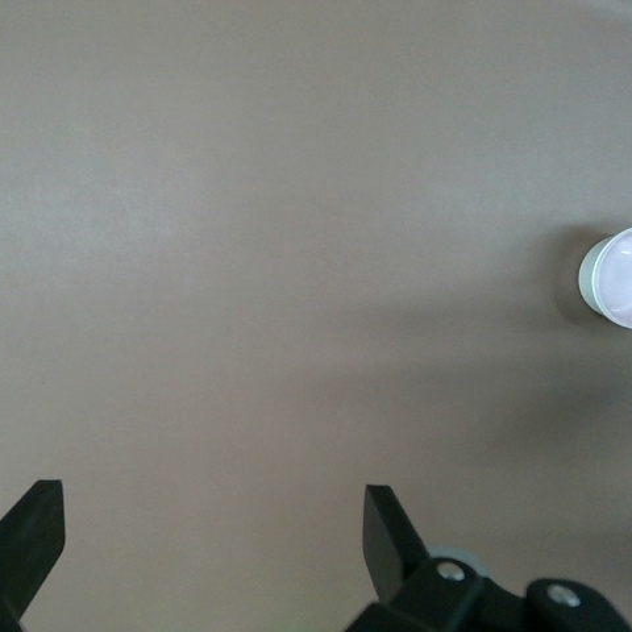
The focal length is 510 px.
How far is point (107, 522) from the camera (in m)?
0.658
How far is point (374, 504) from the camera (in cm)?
14.0
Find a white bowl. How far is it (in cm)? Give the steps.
Position in the image: (620, 273)
Edge pixels: (620, 233), (620, 324)
Size in pixels = 324 − 233 = 91 px
Physical size ≈ 10.5 cm
Distance = focal length × physical size / size in pixels = 510 × 10.5 / 91 = 58.8 cm
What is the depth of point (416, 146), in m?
0.606
